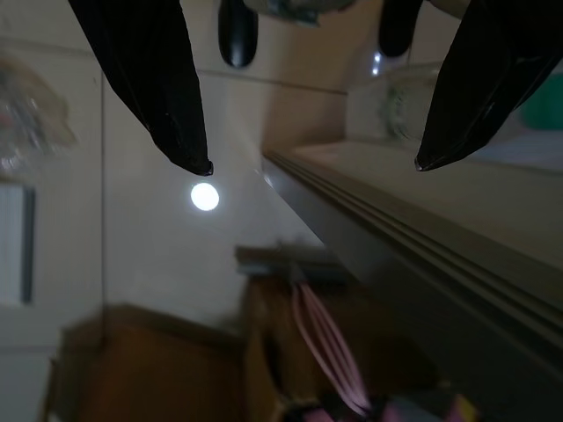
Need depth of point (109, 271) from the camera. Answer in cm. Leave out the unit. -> 68.2
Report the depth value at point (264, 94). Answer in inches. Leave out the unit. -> 25.5
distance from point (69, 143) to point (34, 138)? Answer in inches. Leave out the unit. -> 2.0
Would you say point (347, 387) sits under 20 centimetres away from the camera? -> no
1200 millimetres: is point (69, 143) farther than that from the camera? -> no
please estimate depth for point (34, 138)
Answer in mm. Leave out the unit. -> 563
